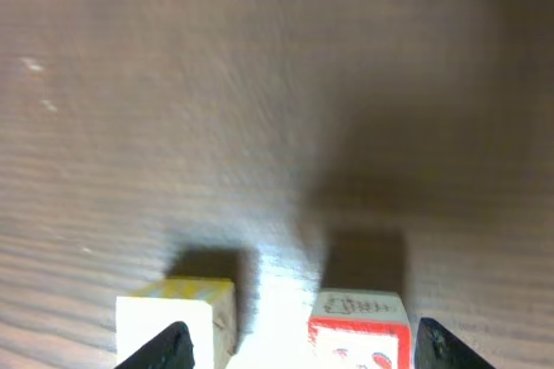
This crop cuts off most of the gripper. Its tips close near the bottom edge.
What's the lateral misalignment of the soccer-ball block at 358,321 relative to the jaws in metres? 0.018 metres right.
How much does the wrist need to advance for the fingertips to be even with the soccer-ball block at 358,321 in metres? 0.022 metres.
